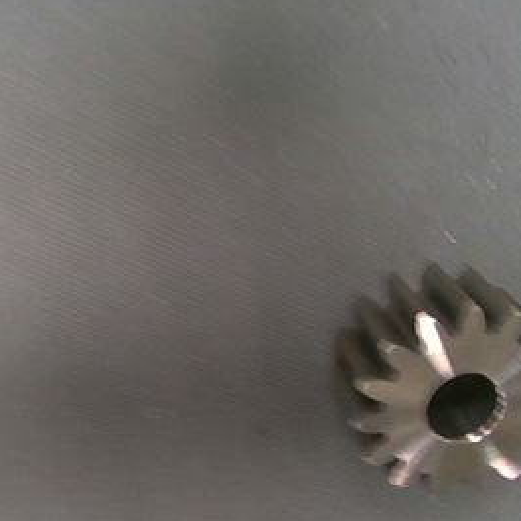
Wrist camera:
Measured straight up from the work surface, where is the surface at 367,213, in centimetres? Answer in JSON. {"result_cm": 0.0}
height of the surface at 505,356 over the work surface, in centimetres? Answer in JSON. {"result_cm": 2.8}
